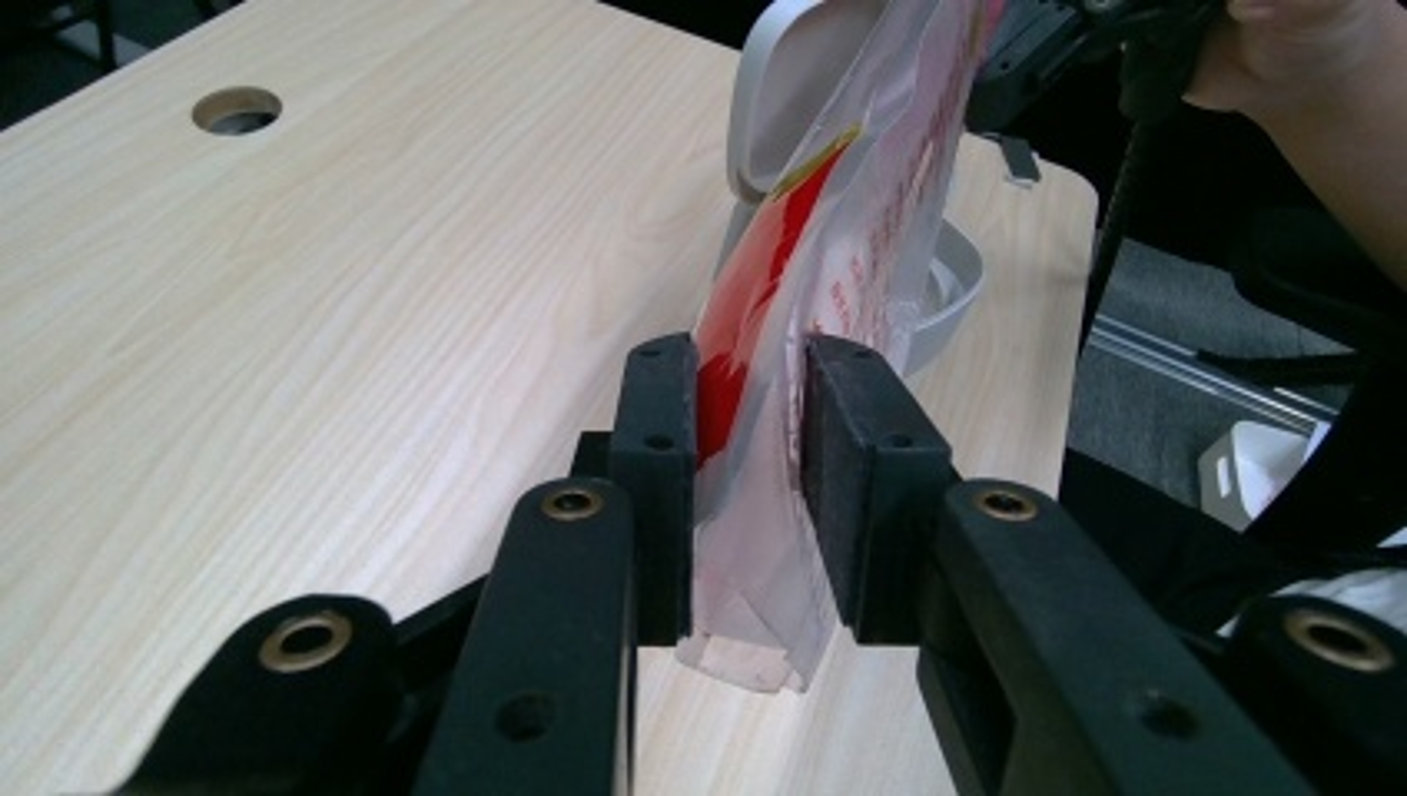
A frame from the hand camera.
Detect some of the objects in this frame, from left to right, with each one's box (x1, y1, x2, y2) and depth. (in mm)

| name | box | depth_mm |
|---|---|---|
| white plastic container | [903, 222, 982, 375] | 297 |
| white plastic container | [1198, 421, 1311, 531] | 1035 |

